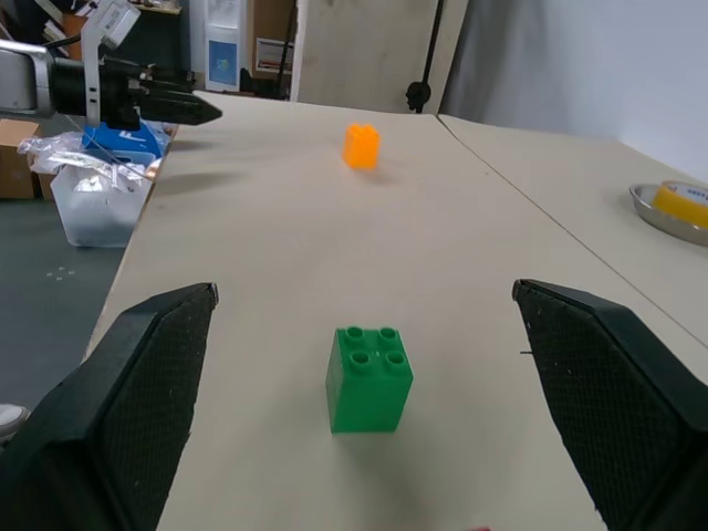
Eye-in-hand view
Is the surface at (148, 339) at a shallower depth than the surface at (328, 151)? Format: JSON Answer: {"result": true}
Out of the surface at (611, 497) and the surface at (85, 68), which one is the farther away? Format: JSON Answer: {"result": "surface at (85, 68)"}
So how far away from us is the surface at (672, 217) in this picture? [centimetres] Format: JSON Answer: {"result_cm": 47.2}
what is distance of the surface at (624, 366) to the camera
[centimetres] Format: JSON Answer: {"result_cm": 6.6}
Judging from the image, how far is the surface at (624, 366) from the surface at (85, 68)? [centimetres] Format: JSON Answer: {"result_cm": 43.9}
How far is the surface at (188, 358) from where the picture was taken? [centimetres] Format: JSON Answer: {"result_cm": 8.5}
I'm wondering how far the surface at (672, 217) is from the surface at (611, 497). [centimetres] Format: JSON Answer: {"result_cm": 51.7}
